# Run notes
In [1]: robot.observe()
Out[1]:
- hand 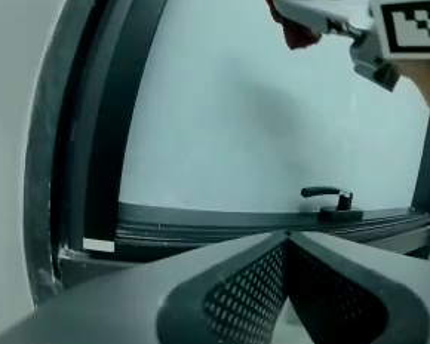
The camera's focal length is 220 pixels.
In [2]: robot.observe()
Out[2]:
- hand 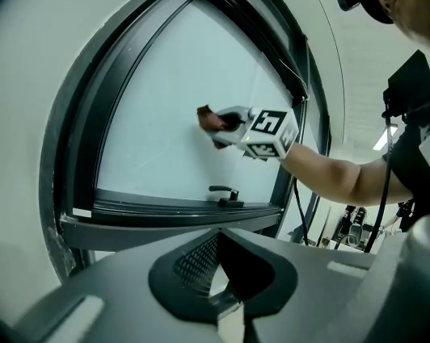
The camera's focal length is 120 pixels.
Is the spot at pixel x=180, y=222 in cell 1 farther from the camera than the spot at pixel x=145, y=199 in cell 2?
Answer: yep
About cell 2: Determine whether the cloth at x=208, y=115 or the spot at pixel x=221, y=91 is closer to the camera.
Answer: cloth at x=208, y=115
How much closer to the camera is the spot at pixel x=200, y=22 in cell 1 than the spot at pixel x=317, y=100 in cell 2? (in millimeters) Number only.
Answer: 1160
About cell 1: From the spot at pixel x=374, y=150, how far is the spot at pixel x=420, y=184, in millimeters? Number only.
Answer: 294
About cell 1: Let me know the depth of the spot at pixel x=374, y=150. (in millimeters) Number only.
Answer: 449
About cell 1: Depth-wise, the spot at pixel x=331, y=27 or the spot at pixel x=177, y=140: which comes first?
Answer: spot at pixel x=331, y=27
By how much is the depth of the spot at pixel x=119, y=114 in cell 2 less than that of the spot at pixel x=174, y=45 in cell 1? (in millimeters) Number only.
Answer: 80
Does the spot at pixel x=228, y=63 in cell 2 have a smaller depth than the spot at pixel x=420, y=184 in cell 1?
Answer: yep
